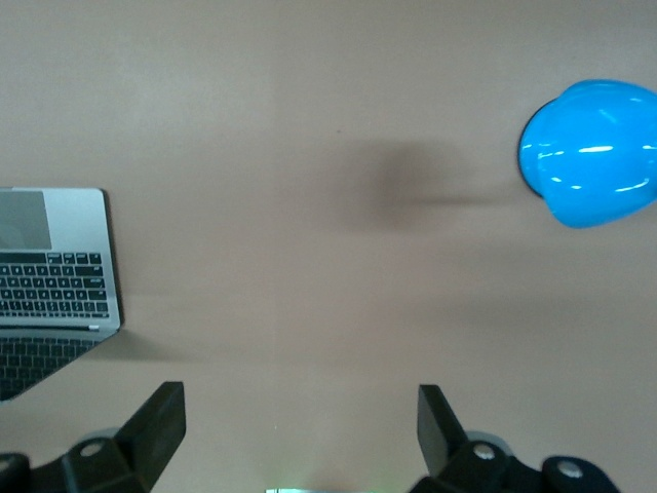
Depth check: is point 445,424 in front of the lamp near 589,154 from the camera's point of view?
A. No
B. Yes
B
Determine whether point 423,318 or point 48,367 is closer to the camera.
A. point 48,367
B. point 423,318
A
Need to know if point 175,406 is further from the camera than point 541,425.
A. No
B. Yes
A
